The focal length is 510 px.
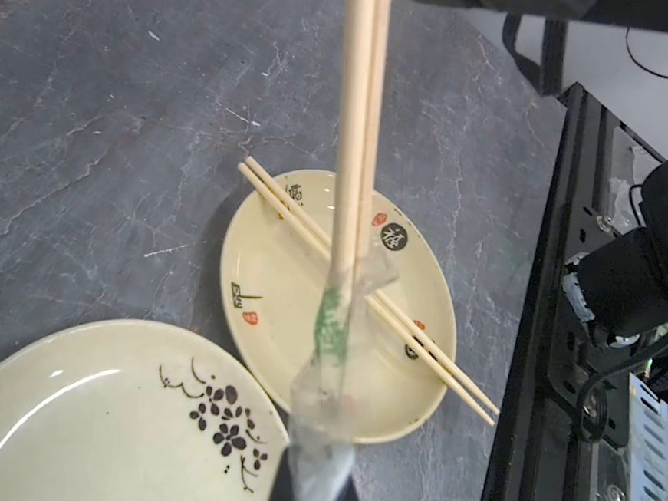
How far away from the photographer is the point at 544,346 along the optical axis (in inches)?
15.01

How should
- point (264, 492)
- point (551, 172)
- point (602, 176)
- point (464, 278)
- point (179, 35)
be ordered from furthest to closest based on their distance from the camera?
point (602, 176)
point (551, 172)
point (464, 278)
point (179, 35)
point (264, 492)

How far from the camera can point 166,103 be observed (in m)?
0.31

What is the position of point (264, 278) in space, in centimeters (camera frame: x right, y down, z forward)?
(-4.0, 1.3, 29.1)

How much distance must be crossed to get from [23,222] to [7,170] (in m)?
0.03

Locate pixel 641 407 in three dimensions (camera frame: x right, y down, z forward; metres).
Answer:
(0.221, 0.102, 0.403)

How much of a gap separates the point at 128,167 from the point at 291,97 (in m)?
0.14

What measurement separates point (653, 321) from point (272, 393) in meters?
0.28

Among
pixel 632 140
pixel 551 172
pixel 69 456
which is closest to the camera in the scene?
pixel 69 456

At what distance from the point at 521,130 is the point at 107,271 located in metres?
0.41

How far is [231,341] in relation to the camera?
272mm

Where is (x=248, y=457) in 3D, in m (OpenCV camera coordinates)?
(-0.039, 0.086, 0.246)

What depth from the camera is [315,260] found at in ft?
1.03

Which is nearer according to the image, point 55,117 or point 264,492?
point 264,492

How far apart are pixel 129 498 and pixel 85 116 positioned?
0.607 ft

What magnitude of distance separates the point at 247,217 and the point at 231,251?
0.074 feet

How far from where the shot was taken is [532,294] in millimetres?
421

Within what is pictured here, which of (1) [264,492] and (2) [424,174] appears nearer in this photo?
(1) [264,492]

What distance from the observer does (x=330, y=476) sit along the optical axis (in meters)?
0.09

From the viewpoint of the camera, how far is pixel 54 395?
21.5cm

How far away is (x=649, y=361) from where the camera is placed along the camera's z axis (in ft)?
1.45

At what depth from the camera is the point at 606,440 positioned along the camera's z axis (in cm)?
36.9
